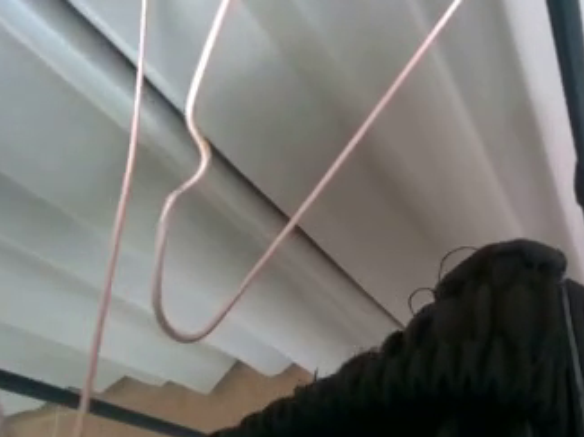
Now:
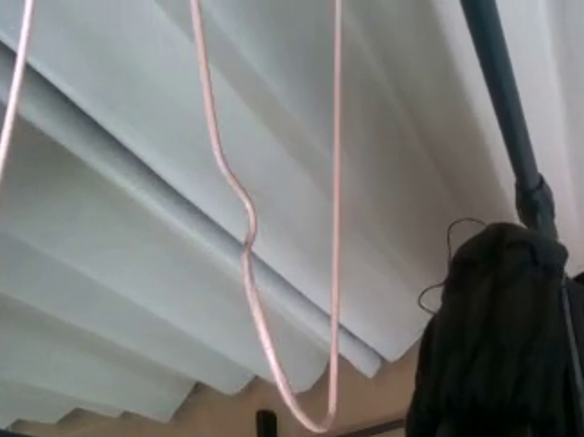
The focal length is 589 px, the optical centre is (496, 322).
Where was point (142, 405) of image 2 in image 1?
[186, 377]
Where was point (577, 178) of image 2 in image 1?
out of view
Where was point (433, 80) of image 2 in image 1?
[490, 62]
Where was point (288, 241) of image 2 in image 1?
[338, 221]
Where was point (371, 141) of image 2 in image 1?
[424, 123]
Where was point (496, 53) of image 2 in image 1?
[569, 32]
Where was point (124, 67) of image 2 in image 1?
[194, 44]
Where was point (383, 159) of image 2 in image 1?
[435, 141]
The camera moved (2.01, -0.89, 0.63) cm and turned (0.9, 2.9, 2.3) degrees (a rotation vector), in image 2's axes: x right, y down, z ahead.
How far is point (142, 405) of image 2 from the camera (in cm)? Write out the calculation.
In image 1: (186, 377)
Lens distortion: small
With the camera's turn undone = (186, 377) rotated by (-0.9, -2.9, -2.3) degrees = (149, 401)
Shift in x = 149 - 142 = 7 px, too small to triangulate
Depth by eye ≈ 135.0 cm
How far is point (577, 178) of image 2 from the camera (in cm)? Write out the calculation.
In image 1: out of view, so can't triangulate
Depth by eye ≈ 100.3 cm
